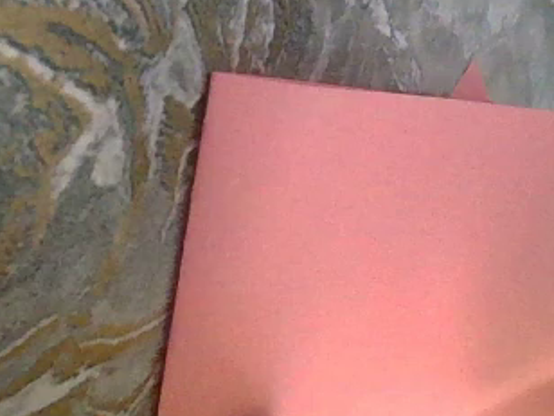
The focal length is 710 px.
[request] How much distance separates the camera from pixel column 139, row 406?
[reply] 76 mm
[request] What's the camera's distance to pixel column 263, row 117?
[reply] 78 mm
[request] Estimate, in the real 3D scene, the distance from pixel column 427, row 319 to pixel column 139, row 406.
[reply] 52 mm
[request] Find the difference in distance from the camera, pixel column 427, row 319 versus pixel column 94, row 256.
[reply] 46 mm
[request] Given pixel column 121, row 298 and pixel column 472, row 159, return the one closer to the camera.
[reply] Pixel column 121, row 298
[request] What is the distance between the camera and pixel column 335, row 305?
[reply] 95 mm
